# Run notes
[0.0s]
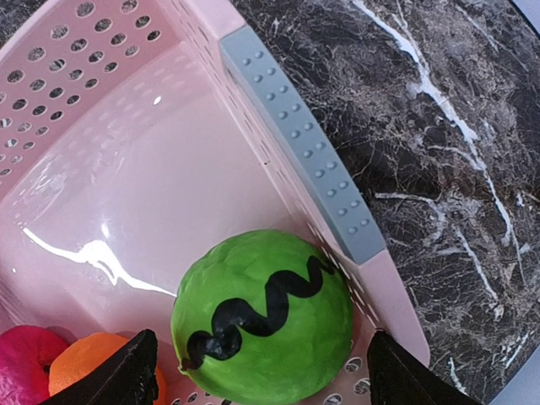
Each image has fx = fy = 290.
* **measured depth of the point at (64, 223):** 16 centimeters
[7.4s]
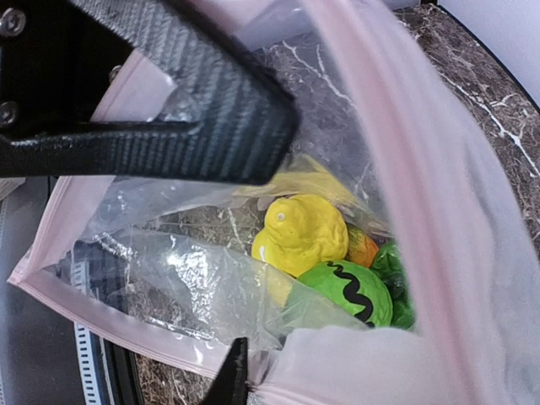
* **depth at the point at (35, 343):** 39 centimeters
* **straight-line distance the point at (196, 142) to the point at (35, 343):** 61 centimeters
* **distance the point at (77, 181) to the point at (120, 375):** 40 centimeters
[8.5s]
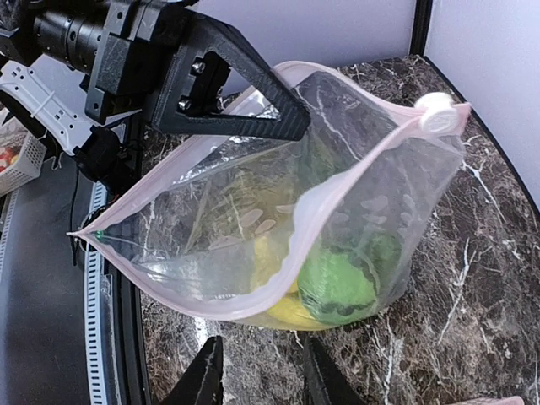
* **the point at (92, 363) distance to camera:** 38 centimeters
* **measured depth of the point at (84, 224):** 52 centimeters
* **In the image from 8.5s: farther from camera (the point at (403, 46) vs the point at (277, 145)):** The point at (403, 46)
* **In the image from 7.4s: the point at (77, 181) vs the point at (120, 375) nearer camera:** The point at (77, 181)
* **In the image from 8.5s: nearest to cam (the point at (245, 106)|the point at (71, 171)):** The point at (245, 106)
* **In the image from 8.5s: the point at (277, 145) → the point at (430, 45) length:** 69 centimeters
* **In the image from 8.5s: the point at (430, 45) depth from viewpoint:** 57 centimeters
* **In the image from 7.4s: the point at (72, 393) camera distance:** 33 centimeters
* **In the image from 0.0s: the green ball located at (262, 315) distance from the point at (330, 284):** 3 centimeters
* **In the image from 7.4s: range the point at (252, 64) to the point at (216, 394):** 7 centimeters
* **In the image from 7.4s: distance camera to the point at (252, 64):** 4 centimeters
